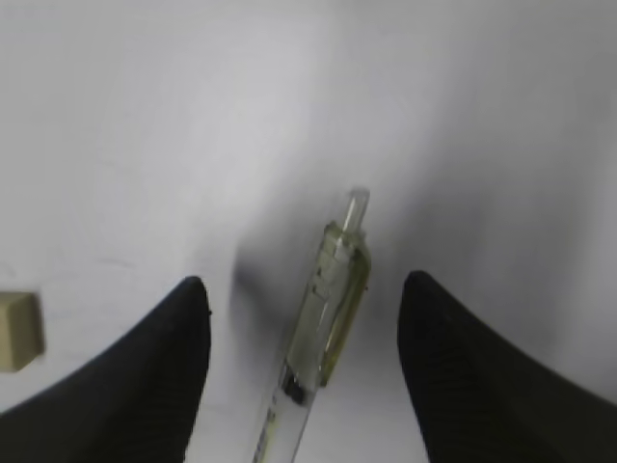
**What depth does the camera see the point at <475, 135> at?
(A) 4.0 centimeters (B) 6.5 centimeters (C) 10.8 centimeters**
C

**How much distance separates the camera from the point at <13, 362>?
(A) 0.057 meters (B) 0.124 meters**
B

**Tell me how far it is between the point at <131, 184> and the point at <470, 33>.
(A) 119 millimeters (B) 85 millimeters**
B

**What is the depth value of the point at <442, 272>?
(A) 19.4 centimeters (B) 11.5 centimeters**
B

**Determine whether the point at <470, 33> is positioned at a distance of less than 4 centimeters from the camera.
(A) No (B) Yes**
A

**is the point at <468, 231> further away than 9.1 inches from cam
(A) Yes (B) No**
B

